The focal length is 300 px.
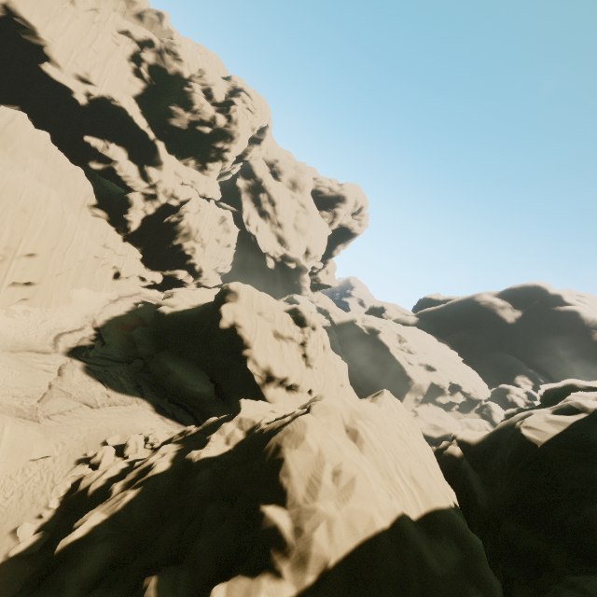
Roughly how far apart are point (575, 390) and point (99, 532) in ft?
128

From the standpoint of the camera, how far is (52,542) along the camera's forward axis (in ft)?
41.3

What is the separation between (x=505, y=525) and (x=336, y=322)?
55.3m

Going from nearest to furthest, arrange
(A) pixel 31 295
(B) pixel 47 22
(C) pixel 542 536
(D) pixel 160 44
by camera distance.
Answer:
(C) pixel 542 536
(A) pixel 31 295
(B) pixel 47 22
(D) pixel 160 44

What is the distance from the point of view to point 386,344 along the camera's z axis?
6009 cm

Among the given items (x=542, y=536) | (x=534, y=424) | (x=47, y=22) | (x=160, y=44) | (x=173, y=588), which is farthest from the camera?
(x=160, y=44)

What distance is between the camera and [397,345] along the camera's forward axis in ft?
198

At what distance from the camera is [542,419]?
18.8 m

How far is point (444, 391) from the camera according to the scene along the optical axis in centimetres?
5378

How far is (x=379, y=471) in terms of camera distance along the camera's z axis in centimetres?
1080

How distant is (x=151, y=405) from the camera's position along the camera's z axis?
957 inches

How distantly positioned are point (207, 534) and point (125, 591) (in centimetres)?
268

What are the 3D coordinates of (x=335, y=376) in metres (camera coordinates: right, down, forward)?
(4.40, 9.30, 35.66)

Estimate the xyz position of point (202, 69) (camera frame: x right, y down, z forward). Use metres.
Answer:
(-16.18, -38.74, 50.50)

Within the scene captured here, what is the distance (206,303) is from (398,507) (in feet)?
81.1

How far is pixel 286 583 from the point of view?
7.86m

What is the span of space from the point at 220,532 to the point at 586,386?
35.7m

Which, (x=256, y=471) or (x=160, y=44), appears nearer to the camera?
(x=256, y=471)

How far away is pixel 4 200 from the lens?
2427 cm

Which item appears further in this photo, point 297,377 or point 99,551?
point 297,377

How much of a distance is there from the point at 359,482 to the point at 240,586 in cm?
439

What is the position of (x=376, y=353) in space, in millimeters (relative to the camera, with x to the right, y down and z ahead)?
(15811, 11077, 60594)

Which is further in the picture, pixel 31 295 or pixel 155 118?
pixel 155 118
